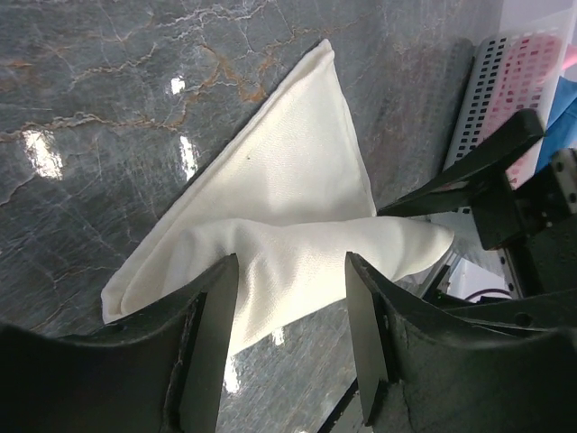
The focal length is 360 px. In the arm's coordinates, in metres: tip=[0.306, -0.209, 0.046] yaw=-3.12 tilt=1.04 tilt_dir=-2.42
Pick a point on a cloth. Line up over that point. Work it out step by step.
Cloth: pixel (277, 200)
Going straight down, the gripper lands at: (260, 253)
Offset right in the picture ~ 0.039 m
Offset up in the picture ~ 0.013 m
Picture right, in the arm's axes = (cos(yaw), sin(yaw)) = (cos(-3.12), sin(-3.12)) = (-1.000, -0.022)
Picture up, in the arm's axes = (-sin(yaw), cos(yaw)) = (0.022, -1.000)
Move = offset right * picture right + offset up * picture up = 0.039 * (-1.000, -0.022) + 0.013 * (0.022, -1.000) = (-0.039, -0.014) m
New position = tip + move = (0.306, -0.209) + (-0.039, -0.014) = (0.267, -0.223) m
Distance to move = sqrt((-0.039)**2 + (-0.014)**2) = 0.041 m
Lined up to begin with (within 0.02 m)? 0.041 >= 0.02, so no
